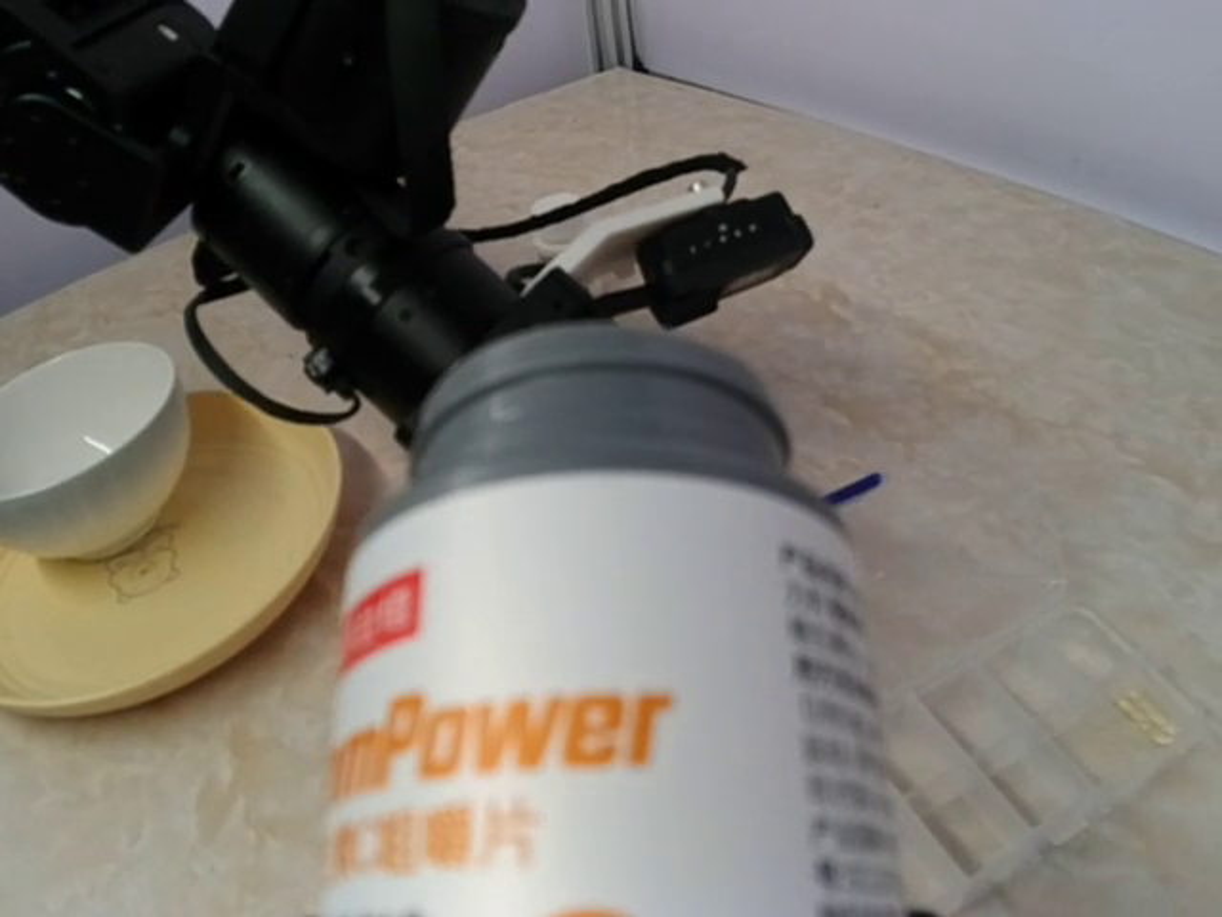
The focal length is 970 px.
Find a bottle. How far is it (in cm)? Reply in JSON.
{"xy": [604, 705], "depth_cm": 6.7}
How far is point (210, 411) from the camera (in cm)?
46.8
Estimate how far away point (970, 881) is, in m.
0.26
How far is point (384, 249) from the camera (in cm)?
27.4
